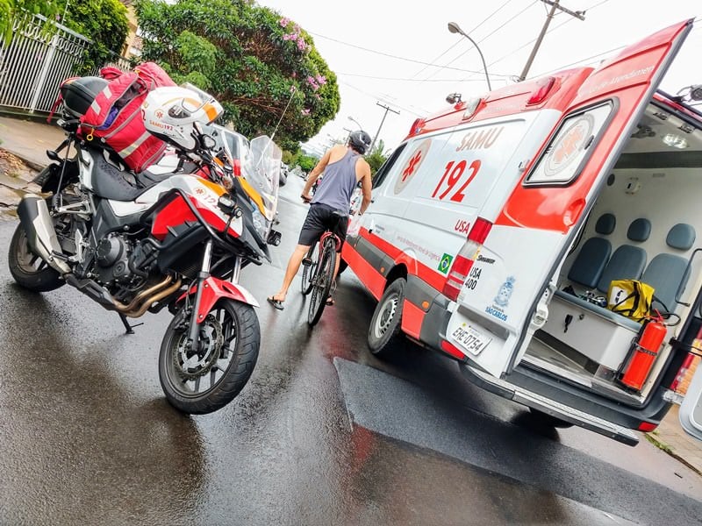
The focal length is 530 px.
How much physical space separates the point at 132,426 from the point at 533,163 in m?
3.03

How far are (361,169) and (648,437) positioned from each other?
4.50 metres

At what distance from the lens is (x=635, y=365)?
4125 millimetres

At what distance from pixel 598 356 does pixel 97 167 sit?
431 centimetres

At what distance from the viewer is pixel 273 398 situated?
3469mm

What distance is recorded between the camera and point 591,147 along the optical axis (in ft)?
10.4

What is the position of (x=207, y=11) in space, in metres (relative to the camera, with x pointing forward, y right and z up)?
(14.34, -3.90, 6.84)

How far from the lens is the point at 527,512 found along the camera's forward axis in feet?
10.6

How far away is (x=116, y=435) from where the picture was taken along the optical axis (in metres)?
2.58

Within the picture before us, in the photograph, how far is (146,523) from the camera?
6.79ft

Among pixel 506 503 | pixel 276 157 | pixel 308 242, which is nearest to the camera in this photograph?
pixel 506 503

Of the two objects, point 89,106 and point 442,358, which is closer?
point 89,106

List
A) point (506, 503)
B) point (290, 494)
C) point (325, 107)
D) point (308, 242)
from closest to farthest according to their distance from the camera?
point (290, 494), point (506, 503), point (308, 242), point (325, 107)

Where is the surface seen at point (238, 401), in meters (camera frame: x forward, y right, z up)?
(3.27, -0.70, -0.86)

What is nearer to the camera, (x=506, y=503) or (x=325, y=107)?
(x=506, y=503)

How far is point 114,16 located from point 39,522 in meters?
12.9

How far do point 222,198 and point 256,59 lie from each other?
13.5 metres

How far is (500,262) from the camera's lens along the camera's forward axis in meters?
3.49

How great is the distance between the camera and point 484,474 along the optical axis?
352cm

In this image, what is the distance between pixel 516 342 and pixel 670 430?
4.91 m

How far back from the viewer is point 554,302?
5625mm

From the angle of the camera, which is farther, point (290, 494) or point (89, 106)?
point (89, 106)

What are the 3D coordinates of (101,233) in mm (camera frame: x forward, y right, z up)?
(3281, -1555, 183)
